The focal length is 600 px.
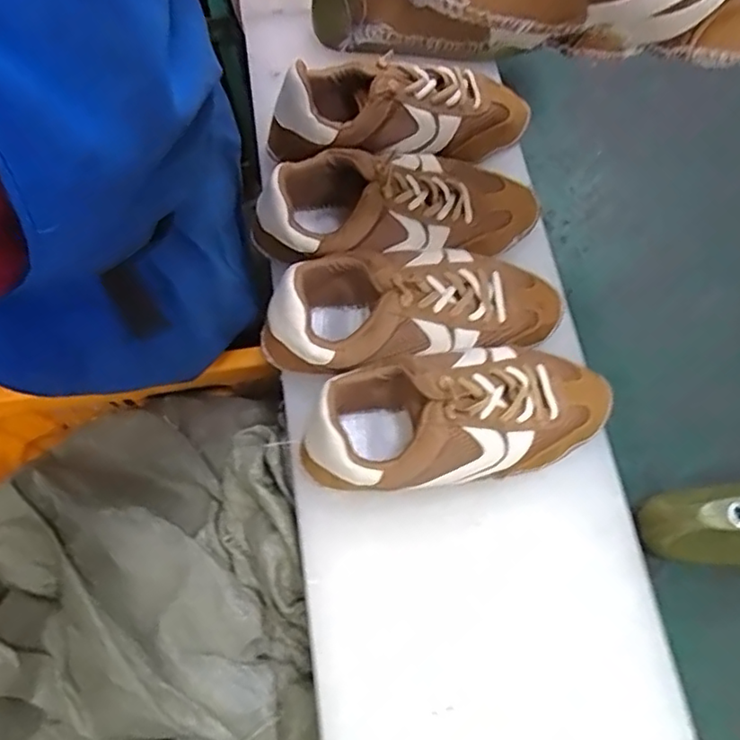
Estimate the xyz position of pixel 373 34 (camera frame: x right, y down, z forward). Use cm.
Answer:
(0.2, -18.3, 32.8)

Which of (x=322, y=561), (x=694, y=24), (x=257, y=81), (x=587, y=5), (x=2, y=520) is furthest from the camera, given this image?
(x=257, y=81)

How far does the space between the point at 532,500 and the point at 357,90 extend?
0.375m

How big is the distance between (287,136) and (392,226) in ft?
0.413

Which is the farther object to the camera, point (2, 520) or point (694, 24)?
point (2, 520)

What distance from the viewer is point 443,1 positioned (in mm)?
262

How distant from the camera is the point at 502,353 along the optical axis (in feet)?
1.402

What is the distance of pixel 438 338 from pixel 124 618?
1.121ft

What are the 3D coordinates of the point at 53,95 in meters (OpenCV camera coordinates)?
(-0.106, -0.092, 0.201)

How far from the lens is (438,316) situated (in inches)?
17.22

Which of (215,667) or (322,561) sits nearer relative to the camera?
(322,561)

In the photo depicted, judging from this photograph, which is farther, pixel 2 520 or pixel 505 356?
pixel 2 520

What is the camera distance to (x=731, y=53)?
0.320 meters

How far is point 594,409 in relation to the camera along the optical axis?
44.7 cm

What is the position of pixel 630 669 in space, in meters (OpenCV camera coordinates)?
(0.180, 0.207, 0.415)

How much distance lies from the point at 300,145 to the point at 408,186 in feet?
0.328

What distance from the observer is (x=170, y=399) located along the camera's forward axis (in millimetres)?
610

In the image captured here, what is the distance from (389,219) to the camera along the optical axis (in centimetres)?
46.5

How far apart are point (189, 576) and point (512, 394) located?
30.4 cm

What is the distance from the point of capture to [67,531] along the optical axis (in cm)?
49.3

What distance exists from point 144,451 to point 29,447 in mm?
183

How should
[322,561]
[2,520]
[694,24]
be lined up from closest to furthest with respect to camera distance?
[694,24], [322,561], [2,520]

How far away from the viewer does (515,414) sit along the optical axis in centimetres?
41.7
